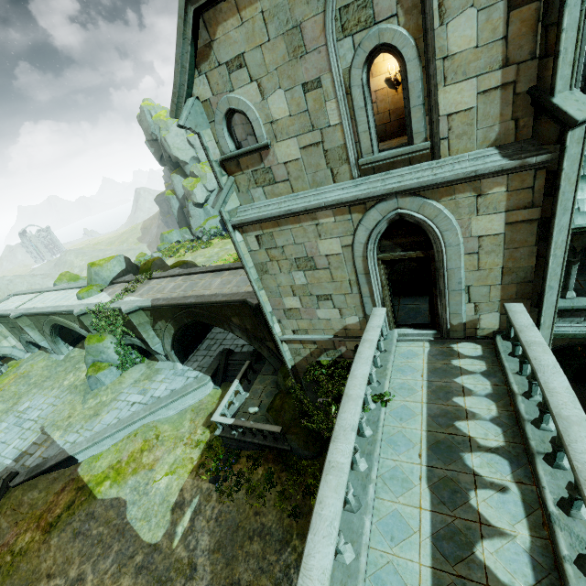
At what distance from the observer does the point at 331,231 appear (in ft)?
25.5

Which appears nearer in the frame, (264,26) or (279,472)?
(264,26)

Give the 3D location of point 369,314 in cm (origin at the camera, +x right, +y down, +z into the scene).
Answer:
(230, 65, 881)

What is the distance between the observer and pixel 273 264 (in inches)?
357

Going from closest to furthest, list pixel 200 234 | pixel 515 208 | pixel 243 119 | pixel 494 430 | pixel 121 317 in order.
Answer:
pixel 494 430 < pixel 515 208 < pixel 243 119 < pixel 121 317 < pixel 200 234

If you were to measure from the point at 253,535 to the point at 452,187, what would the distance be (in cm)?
1321

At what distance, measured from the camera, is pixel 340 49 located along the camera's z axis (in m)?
5.83

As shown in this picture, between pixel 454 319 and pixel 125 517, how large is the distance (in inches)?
634

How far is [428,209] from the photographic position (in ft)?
21.6

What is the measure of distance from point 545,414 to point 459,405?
5.17ft

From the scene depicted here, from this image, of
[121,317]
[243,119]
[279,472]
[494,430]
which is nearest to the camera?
[494,430]

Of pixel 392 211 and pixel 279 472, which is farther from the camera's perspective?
pixel 279 472

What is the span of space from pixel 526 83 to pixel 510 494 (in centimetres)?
697

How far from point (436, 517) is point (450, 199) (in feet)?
19.8

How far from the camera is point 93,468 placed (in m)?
15.6

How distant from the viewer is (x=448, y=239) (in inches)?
269

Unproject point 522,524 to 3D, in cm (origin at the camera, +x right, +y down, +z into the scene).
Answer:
(344, 346, 439)

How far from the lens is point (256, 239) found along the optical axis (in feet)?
28.7

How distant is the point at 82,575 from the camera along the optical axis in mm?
11781

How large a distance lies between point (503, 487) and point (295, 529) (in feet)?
28.0

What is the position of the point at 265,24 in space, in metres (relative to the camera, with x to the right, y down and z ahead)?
(-0.55, -5.44, 5.93)

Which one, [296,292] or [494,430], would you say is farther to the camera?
[296,292]

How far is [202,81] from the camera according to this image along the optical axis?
22.9 ft
